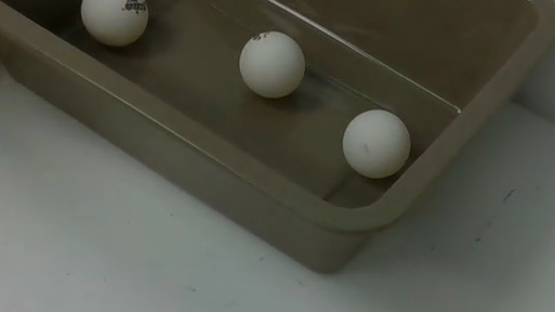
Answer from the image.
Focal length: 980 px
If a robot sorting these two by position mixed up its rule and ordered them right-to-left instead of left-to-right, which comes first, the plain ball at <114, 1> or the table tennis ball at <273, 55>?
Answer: The table tennis ball
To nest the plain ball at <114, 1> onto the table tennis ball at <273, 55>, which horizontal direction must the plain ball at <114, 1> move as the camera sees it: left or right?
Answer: Right
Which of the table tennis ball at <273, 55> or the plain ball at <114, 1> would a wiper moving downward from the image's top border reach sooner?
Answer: The plain ball
